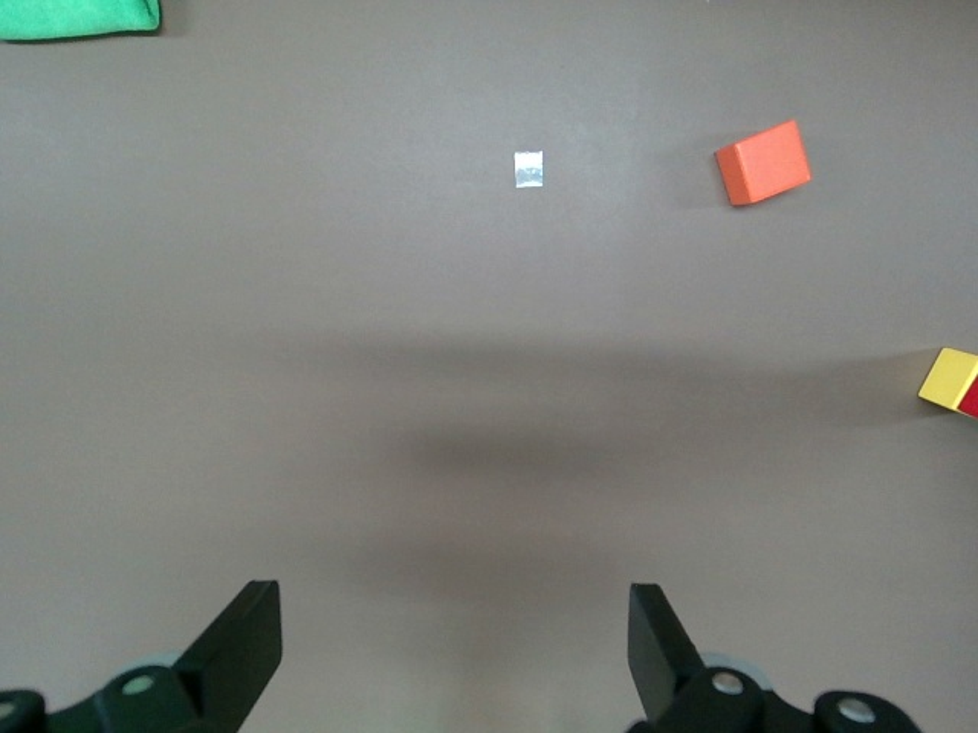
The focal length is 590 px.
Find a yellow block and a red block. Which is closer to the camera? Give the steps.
Yellow block: at (949, 381), depth: about 51.9 cm
Red block: at (766, 164), depth: about 46.6 cm
Depths: 46.6 < 51.9
Answer: red block
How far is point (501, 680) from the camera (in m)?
0.64
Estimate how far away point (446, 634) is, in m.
0.63
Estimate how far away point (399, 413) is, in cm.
57.8
